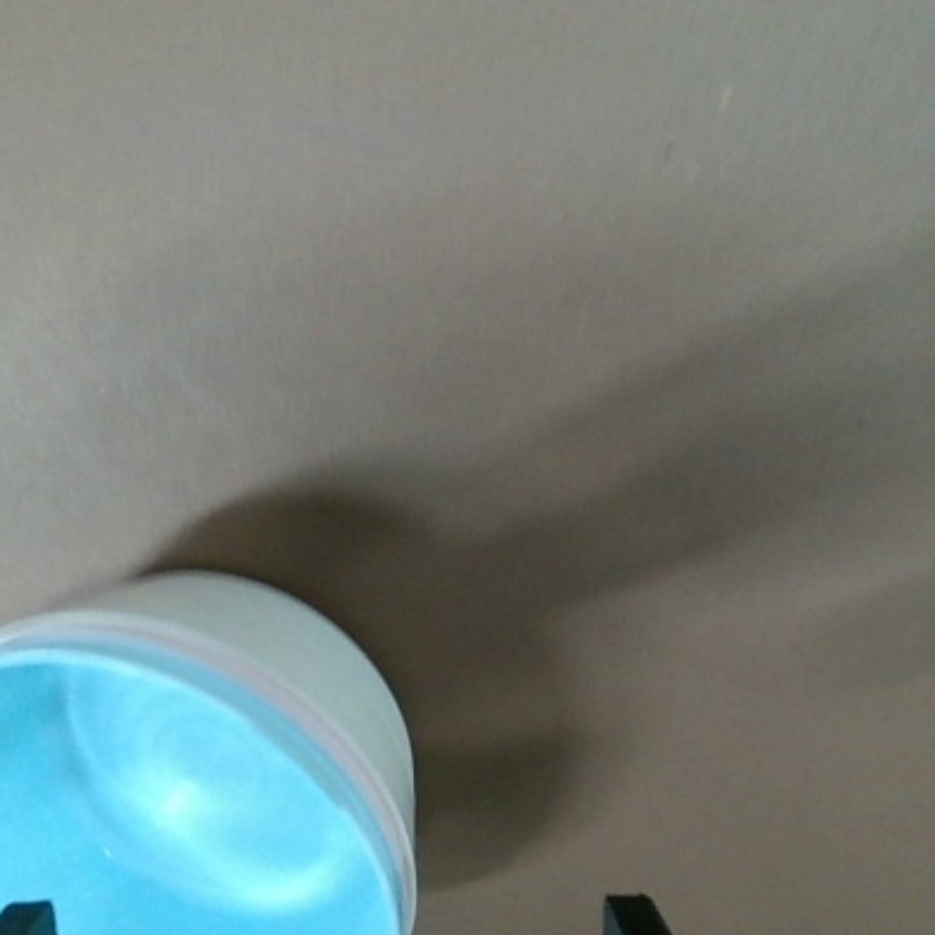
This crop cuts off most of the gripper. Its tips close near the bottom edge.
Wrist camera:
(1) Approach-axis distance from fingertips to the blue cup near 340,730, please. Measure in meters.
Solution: 0.022 meters
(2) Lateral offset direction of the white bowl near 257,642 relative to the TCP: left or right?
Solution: left
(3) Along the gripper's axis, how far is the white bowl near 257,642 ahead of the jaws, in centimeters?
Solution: 2.8 centimeters
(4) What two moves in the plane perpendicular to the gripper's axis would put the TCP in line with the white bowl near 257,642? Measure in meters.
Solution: left by 0.016 meters, up by 0.044 meters
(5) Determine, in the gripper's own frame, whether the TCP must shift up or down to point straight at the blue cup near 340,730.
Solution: up
